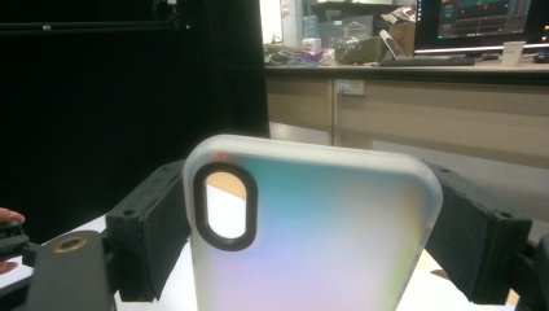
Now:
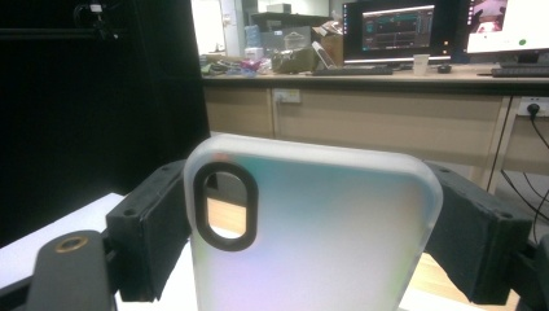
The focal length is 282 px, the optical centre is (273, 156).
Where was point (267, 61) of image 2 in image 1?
[330, 51]
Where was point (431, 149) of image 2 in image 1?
[517, 151]
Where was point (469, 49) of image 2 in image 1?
out of view
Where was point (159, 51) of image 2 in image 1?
[226, 41]
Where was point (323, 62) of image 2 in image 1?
[390, 52]
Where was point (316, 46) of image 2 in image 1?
[384, 34]
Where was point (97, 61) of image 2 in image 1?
[170, 51]
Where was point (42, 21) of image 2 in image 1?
[126, 14]
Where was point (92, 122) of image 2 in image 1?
[163, 109]
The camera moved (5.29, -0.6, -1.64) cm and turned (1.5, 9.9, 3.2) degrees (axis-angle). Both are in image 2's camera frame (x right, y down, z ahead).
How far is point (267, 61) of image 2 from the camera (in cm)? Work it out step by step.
Same point in image 1: (330, 51)
Lens distortion: small
With the camera's turn undone = (330, 51) rotated by (-1.5, -9.9, -3.2) degrees = (275, 60)
Parallax in x = 275 - 267 = 8 px, too small to triangulate
Estimated depth: about 187.1 cm
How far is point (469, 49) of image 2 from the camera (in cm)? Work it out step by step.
Same point in image 1: out of view, so can't triangulate
Estimated depth: about 155.4 cm
